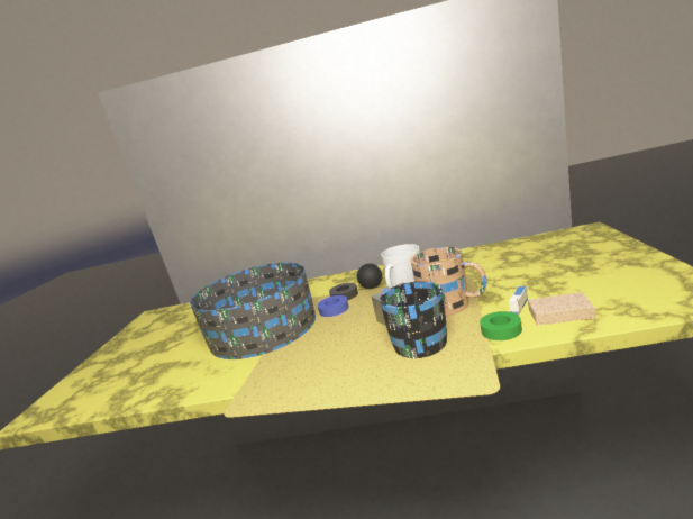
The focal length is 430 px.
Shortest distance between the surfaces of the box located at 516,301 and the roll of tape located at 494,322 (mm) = 25 millimetres
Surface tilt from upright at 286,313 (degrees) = 2°
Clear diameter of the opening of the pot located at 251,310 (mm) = 232 millimetres
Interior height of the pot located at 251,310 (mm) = 103 millimetres
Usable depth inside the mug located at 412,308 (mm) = 89 millimetres
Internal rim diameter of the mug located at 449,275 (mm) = 85 millimetres
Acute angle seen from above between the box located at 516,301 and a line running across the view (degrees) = 54°
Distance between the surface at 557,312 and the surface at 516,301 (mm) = 70 millimetres
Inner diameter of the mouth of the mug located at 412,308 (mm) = 90 millimetres
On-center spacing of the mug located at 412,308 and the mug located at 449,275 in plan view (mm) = 141 millimetres
